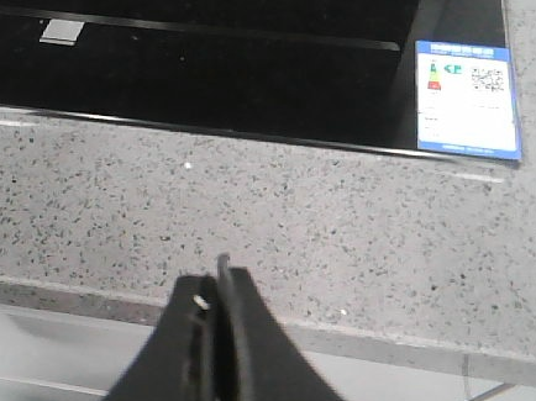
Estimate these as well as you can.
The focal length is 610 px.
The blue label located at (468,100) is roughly 0.046 meters across.
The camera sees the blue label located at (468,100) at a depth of 0.294 meters.
